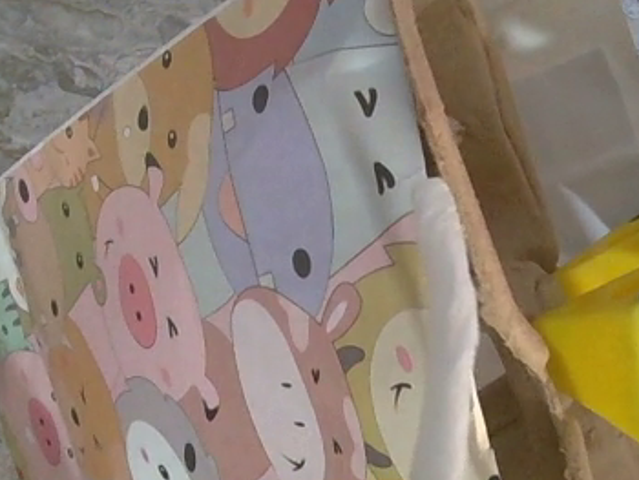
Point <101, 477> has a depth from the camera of 25 centimeters.
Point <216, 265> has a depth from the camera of 17 centimeters.
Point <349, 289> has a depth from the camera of 14 centimeters.
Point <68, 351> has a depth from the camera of 24 centimeters.
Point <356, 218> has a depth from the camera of 13 centimeters.
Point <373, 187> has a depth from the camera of 13 centimeters.
